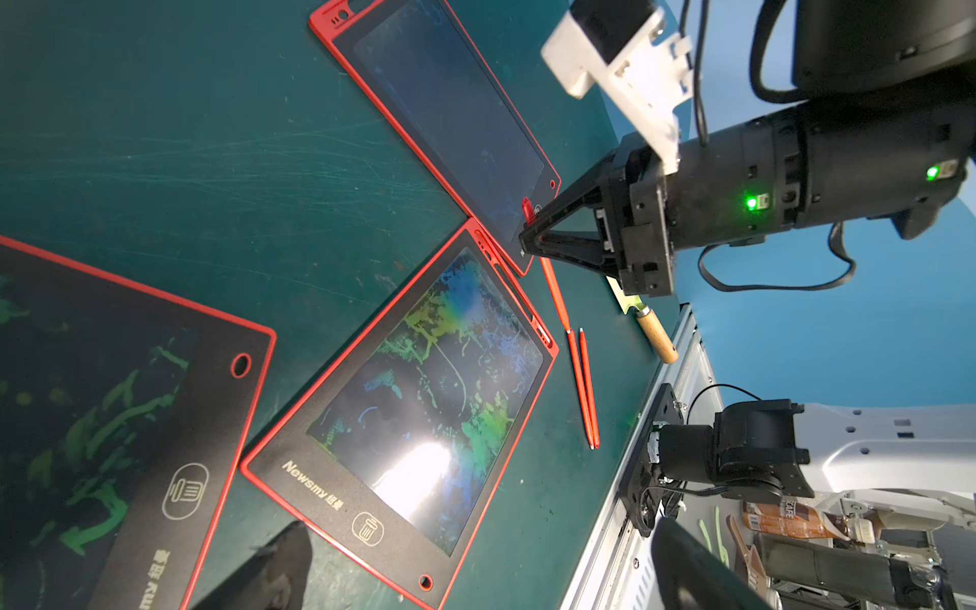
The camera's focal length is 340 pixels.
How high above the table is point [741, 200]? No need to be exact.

approx. 164 mm

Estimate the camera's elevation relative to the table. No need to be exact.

approx. 194 mm

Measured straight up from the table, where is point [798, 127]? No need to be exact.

approx. 189 mm

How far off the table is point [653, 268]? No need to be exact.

approx. 121 mm

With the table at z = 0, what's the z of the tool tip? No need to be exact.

approx. 116 mm

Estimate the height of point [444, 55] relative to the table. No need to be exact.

approx. 0 mm

